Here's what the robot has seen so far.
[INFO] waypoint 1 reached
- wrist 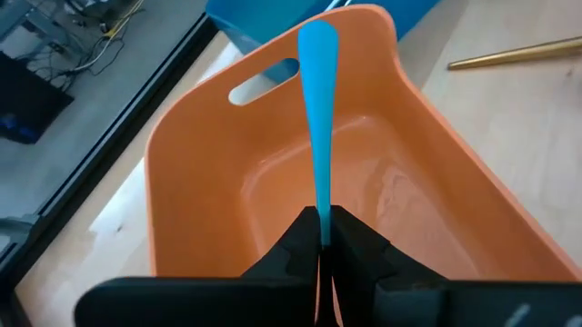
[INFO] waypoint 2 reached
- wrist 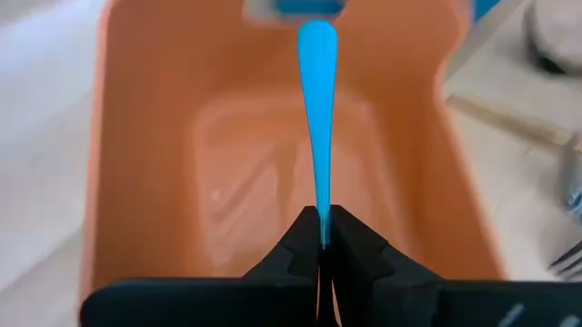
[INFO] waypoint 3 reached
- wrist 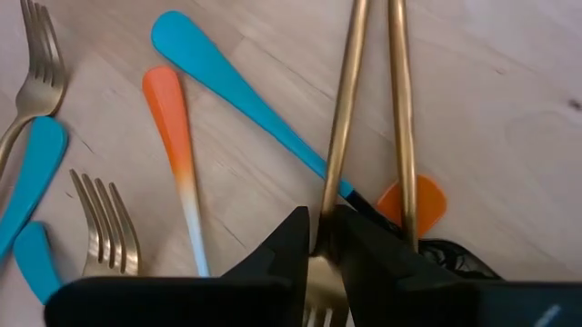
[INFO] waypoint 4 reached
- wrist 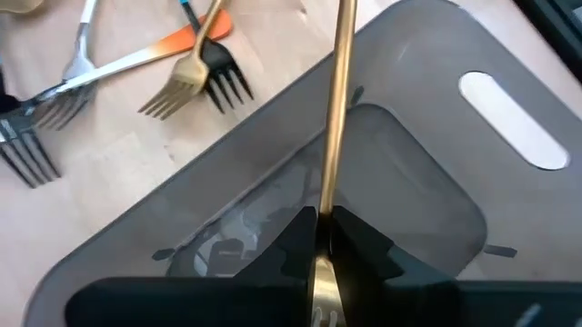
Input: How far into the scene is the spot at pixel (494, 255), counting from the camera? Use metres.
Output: 0.182
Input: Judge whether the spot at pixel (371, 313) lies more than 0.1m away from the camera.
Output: no
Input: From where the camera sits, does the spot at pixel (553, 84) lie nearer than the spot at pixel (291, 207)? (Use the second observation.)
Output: no
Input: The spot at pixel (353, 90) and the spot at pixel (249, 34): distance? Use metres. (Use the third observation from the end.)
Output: 0.070
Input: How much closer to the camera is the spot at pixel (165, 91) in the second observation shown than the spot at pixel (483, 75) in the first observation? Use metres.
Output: 0.060
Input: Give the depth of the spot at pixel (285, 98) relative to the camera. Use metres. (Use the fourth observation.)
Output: 0.194
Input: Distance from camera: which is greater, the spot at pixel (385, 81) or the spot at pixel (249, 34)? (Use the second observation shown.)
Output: spot at pixel (385, 81)
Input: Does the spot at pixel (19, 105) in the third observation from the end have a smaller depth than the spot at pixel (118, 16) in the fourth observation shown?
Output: yes
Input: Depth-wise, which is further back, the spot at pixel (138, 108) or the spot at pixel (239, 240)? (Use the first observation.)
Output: spot at pixel (138, 108)
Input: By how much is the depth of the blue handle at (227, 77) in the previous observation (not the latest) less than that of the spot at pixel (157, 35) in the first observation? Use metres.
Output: 2.003
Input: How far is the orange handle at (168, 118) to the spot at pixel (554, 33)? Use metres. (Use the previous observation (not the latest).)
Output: 0.146
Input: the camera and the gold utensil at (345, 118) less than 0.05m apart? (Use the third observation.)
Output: no
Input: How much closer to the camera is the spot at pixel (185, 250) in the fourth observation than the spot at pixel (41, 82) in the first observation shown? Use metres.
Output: 1.833
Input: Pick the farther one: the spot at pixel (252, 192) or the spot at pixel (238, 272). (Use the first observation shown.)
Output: spot at pixel (252, 192)
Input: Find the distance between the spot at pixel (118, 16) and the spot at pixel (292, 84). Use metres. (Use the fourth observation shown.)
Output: 0.128
